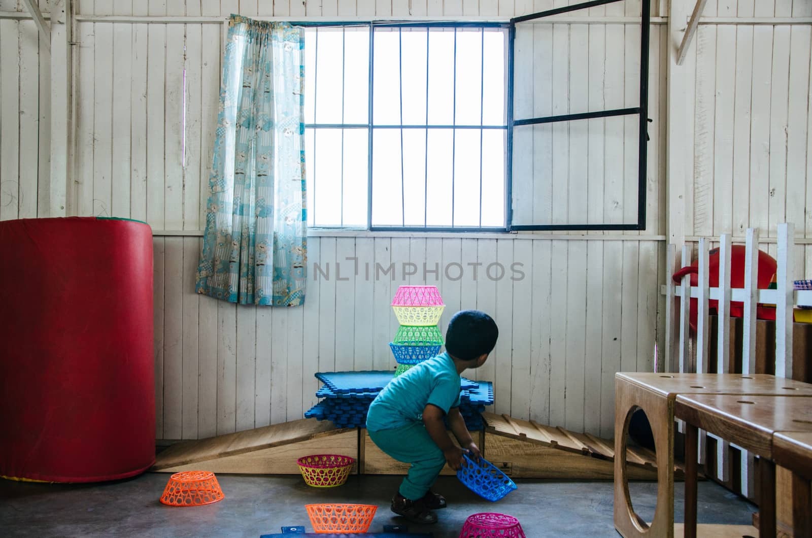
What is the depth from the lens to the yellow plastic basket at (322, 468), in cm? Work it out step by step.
Opposite edges: (296, 463), (354, 463)
Real size parallel to the image plane: about 31.3 cm
Apparent size = 354 - 296 = 58 px
Focal length: about 580 px
Depth = focal length * real size / apparent size = 580 * 31.3 / 58 = 313.0 cm
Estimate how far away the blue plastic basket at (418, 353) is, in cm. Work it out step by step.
Opposite edges: (389, 345), (440, 348)
Real size parallel to the image plane: about 29.9 cm
Apparent size = sqrt((440 - 389)^2 + (348 - 345)^2) = 51 px
Depth = focal length * real size / apparent size = 580 * 29.9 / 51 = 340.0 cm
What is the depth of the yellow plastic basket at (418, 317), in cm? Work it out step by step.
Opposite edges: (392, 308), (444, 308)
Real size parallel to the image plane: about 31.0 cm
Apparent size = 444 - 392 = 52 px
Depth = focal length * real size / apparent size = 580 * 31.0 / 52 = 345.8 cm
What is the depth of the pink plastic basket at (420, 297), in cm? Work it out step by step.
Opposite edges: (391, 303), (444, 303)
Real size parallel to the image plane: about 31.6 cm
Apparent size = 444 - 391 = 53 px
Depth = focal length * real size / apparent size = 580 * 31.6 / 53 = 345.8 cm
